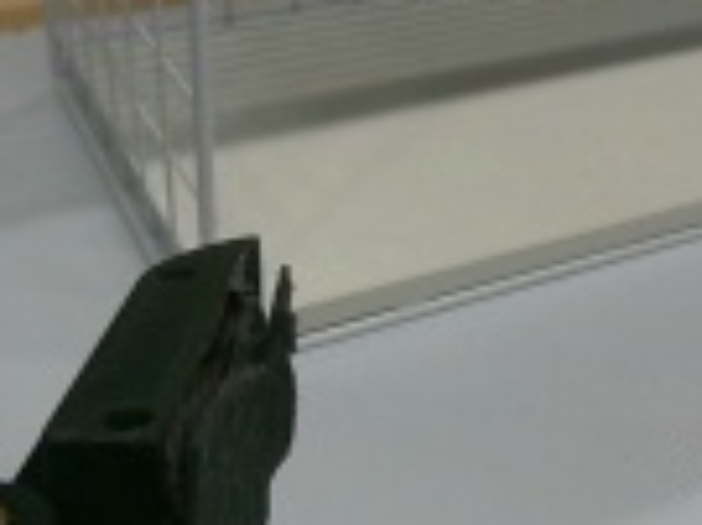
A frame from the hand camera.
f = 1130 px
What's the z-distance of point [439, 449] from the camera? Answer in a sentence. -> From the viewpoint of this photo, point [439, 449] is 267 millimeters away.
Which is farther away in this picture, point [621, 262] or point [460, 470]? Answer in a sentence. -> Between point [621, 262] and point [460, 470], the one lying at greater depth is point [621, 262].
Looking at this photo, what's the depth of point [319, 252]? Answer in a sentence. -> Point [319, 252] has a depth from the camera of 306 millimeters.
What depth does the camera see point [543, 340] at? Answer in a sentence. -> Point [543, 340] lies at roughly 300 millimeters from the camera.
